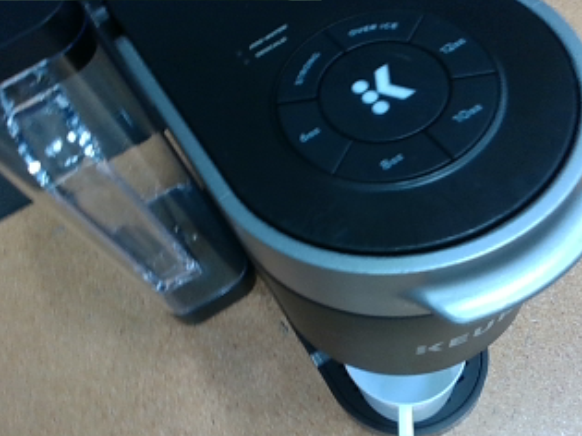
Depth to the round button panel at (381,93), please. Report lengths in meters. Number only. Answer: 0.168
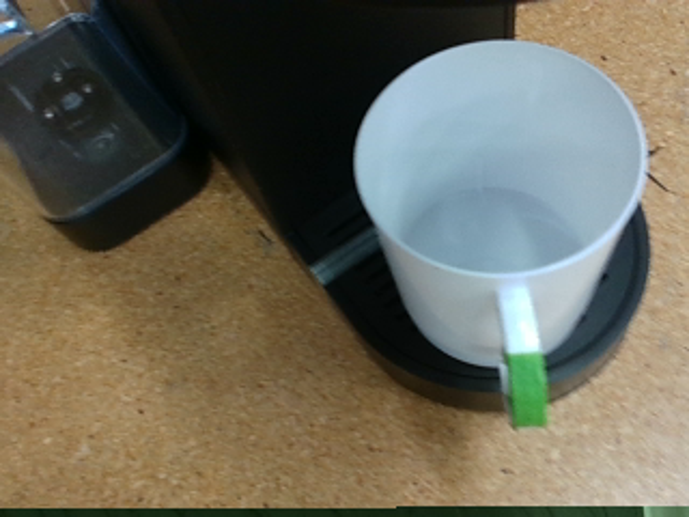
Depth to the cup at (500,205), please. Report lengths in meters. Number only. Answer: 0.243
